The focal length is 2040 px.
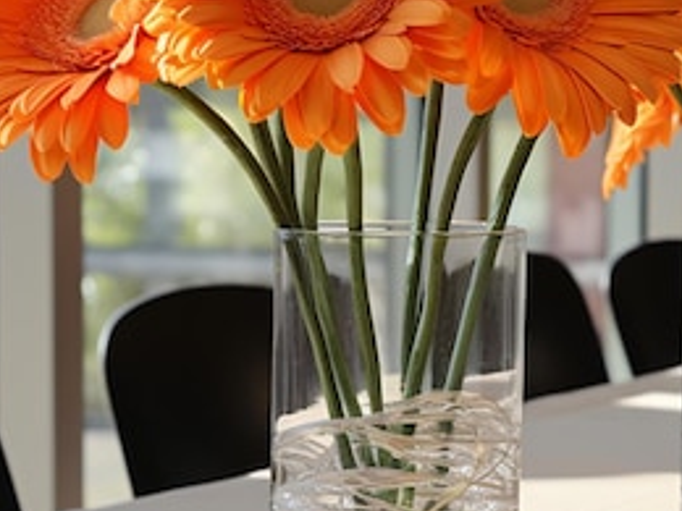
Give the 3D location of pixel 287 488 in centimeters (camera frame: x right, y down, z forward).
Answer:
(-2, 10, 88)

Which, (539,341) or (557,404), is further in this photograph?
(539,341)

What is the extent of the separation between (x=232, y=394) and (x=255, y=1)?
1.34 metres

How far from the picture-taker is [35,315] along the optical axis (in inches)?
118

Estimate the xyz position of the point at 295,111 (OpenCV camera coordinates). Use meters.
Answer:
(-0.02, -0.05, 0.74)

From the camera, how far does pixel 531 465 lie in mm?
1762

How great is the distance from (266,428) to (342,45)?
137 cm

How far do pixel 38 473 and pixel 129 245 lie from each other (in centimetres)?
49

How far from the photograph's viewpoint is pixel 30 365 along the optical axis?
3008 mm

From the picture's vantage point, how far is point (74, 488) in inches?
120

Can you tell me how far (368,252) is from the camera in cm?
88

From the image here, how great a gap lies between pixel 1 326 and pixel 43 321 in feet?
0.24

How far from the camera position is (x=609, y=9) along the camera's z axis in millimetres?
799

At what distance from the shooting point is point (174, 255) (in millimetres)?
3456

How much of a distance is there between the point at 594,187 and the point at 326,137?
13.9ft

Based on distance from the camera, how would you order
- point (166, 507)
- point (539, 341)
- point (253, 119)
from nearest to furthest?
point (253, 119) → point (166, 507) → point (539, 341)

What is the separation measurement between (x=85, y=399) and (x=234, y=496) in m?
1.52

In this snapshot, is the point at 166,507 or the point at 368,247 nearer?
the point at 368,247

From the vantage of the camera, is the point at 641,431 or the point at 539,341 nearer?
the point at 641,431

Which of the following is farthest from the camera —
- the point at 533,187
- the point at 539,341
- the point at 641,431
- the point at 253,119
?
the point at 533,187

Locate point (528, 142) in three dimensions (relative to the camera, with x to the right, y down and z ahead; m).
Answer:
(0.08, -0.05, 0.87)

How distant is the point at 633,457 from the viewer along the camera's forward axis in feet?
5.93

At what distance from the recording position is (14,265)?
300 cm
